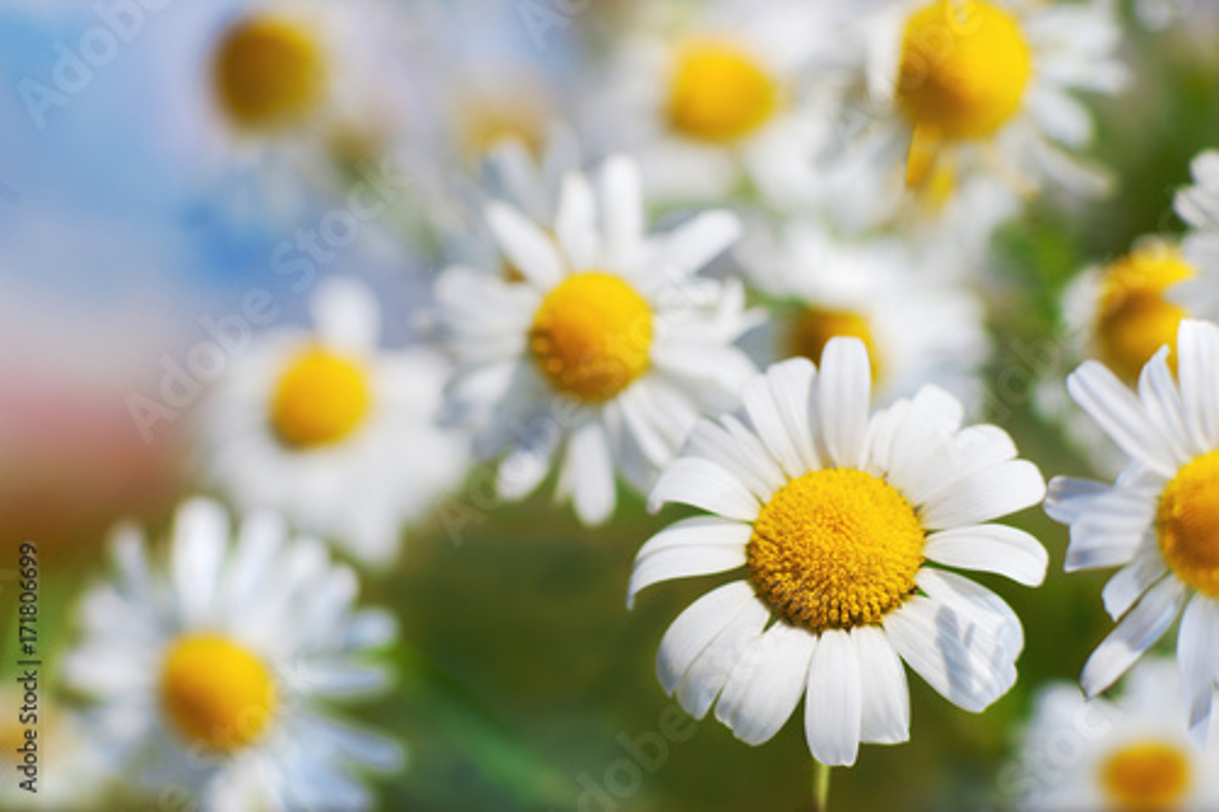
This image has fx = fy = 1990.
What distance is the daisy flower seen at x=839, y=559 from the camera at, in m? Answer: It's 0.161 m away.
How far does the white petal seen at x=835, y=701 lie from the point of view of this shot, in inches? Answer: 6.2 in from the camera.
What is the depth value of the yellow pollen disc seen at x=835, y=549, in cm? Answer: The camera is 16.1 cm from the yellow pollen disc seen at x=835, y=549.
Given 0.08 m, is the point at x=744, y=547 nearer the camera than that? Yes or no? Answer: No
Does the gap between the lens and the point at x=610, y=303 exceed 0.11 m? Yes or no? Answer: Yes
